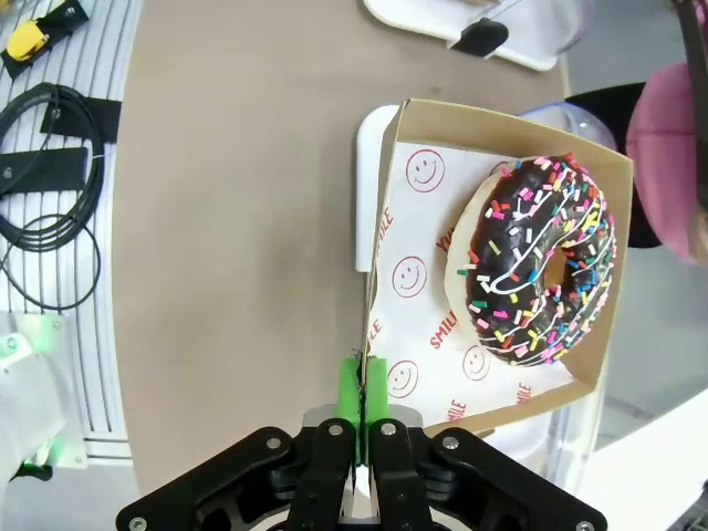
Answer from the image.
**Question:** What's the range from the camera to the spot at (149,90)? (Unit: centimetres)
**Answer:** 34.5 cm or so.

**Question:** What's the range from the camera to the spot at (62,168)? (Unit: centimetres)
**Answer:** 42.5 cm or so.

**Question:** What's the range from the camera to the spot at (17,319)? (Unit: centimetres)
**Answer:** 41.6 cm or so.

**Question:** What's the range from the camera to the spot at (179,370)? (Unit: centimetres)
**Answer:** 38.0 cm or so.

